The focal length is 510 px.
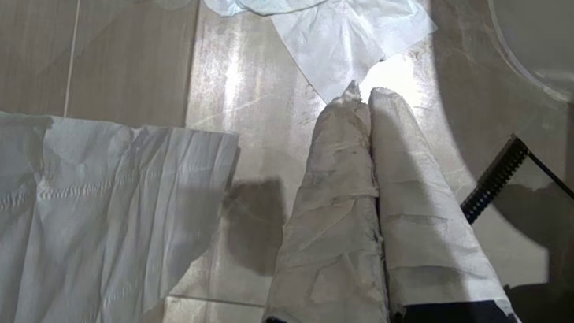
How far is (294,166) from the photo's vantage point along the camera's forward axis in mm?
635

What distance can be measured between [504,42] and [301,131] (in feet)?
0.93

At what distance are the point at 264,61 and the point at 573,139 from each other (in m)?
0.41

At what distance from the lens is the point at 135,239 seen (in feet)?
0.82

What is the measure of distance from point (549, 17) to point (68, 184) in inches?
20.60

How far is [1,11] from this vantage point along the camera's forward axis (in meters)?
0.30

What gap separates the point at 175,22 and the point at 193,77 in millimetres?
93

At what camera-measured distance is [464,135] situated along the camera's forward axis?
63.0 cm

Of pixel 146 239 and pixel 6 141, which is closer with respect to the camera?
pixel 6 141

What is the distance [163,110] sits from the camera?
56.9 centimetres

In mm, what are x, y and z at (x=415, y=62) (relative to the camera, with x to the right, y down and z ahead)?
(161, -126, 630)

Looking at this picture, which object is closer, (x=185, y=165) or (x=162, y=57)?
(x=185, y=165)

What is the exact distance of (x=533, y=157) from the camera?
62.7 centimetres

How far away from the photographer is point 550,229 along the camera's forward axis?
2.061 feet

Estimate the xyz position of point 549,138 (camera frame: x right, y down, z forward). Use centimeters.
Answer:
(33.3, -3.0, 62.5)

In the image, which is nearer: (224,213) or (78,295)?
(78,295)

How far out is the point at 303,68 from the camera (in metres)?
0.63
